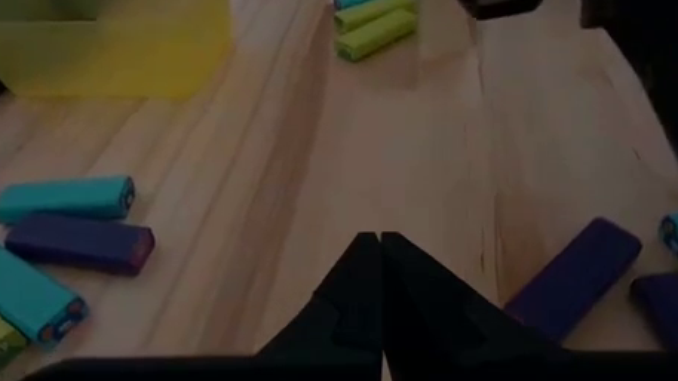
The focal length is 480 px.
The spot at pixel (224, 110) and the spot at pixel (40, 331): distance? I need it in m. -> ~0.188 m
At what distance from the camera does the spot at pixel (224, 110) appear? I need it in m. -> ~0.350 m
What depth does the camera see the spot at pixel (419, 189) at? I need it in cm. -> ~27.9 cm
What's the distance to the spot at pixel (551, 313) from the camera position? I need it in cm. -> ~20.3 cm
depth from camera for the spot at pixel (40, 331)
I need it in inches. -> ~8.5 in
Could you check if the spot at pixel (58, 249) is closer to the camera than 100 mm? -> no
